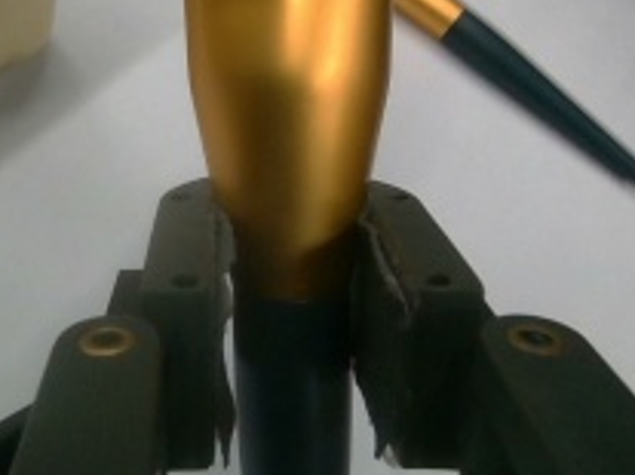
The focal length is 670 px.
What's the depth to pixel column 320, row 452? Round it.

9 cm

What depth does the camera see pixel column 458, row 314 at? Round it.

7 cm

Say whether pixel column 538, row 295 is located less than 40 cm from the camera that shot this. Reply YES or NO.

YES

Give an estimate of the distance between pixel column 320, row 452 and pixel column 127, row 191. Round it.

14 cm

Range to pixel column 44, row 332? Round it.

18 cm

